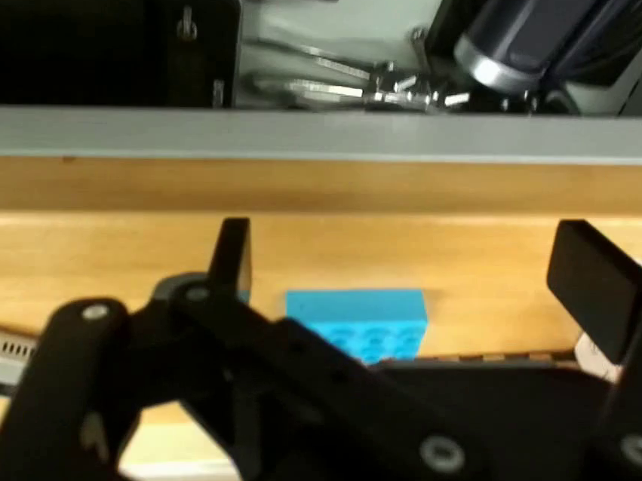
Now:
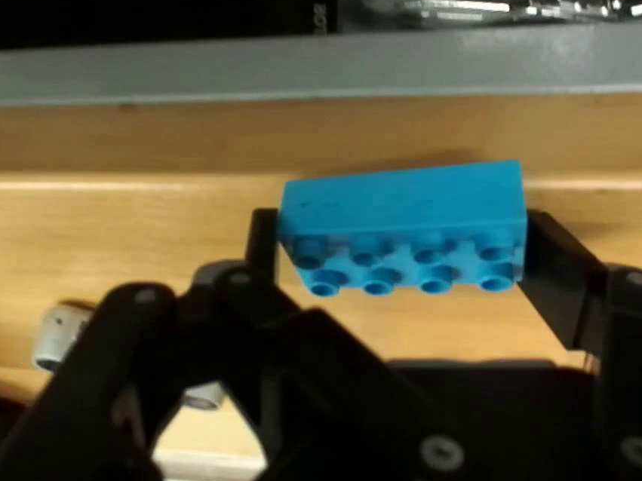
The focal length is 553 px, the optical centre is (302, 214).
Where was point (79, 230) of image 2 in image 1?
[15, 259]
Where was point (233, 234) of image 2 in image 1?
[154, 261]
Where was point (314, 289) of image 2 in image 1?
hidden
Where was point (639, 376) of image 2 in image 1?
on the gripper
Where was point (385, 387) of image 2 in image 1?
on the gripper
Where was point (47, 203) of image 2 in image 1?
out of view
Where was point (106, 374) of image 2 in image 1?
on the gripper
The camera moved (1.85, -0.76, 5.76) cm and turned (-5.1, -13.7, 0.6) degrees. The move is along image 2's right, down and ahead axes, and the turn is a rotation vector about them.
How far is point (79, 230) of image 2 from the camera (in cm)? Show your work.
In image 1: (15, 259)
Lens distortion: small
Without the rotation = (15, 259) rotated by (5.1, 13.7, -0.6) degrees = (168, 210)
Shift in x = 168 − 79 = 89 px
Pixels from centre = 168 − 302 = -134 px
Depth = (focal length × move right − pixels from centre × move ahead) ÷ shift = (553 × 1.85 − (-134) × 5.76) ÷ 89 = (1023.05 − (-771.84)) ÷ 89 = 1794.89 ÷ 89 = 20.2 cm
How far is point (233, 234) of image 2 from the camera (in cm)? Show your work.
In image 1: (154, 261)
Lens distortion: small
Without the rotation = (154, 261) rotated by (5.1, 13.7, -0.6) degrees = (290, 211)
Shift in x = 290 − 233 = 57 px
Pixels from centre = 290 − 302 = -12 px
Depth = (focal length × move right − pixels from centre × move ahead) ÷ shift = (553 × 1.85 − (-12) × 5.76) ÷ 57 = (1023.05 − (-69.12)) ÷ 57 = 1092.17 ÷ 57 = 19.2 cm
